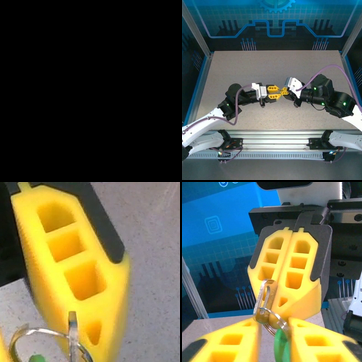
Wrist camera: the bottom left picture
Operator: Which is closest to the camera between the spot at pixel (13, 324) and the spot at pixel (54, 226)?
Robot: The nearer one is the spot at pixel (54, 226).
Operator: Guess how far the spot at pixel (4, 273) is from the lens.
Robot: I'd estimate 15.9 cm.
Operator: How far into the scene is the spot at pixel (145, 199), counting from the camera?
Robot: Roughly 80.4 cm.
Operator: For this photo, is the spot at pixel (147, 341) or the spot at pixel (113, 250) closer to the camera?
Robot: The spot at pixel (113, 250) is nearer the lens.
Operator: How distant is the spot at pixel (13, 324) from the spot at pixel (145, 199)?
Robot: Best guess: 43.7 cm.
Operator: I want to know how far the spot at pixel (8, 182) is from the camera.
Robot: It's roughly 11.7 cm from the lens.
Operator: Can you measure the spot at pixel (147, 341) to the spot at pixel (4, 273)?
Robot: About 43.4 cm apart.
